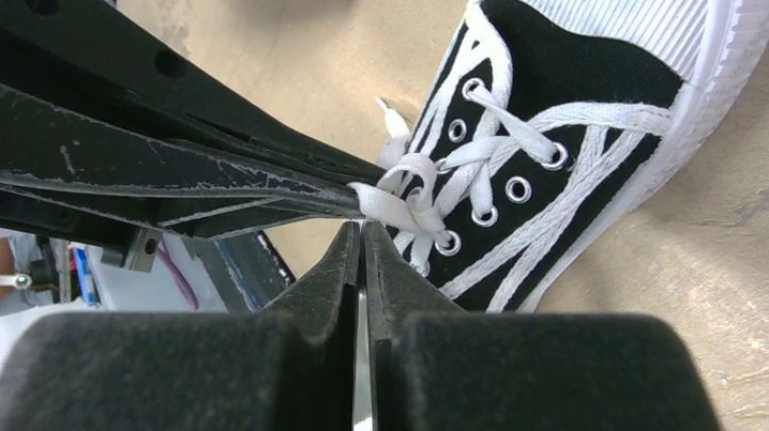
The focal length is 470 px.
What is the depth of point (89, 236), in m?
0.160
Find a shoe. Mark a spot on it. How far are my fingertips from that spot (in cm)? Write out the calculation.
Where the fingertips would meet: pixel (362, 229), depth ≈ 15.0 cm
Shoe: pixel (600, 61), depth ≈ 13.5 cm
Forward = object depth − fingertip depth = 13.5 − 15.0 = -1.5 cm
Right of the fingertips ≈ 6.9 cm
Down from the fingertips ≈ -5.0 cm
Straight-line distance = √(forward² + right² + down²) = √((-1.5)² + 6.9² + (-5.0)²) = 8.7 cm
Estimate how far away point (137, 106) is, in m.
0.122
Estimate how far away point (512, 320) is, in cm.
3.4
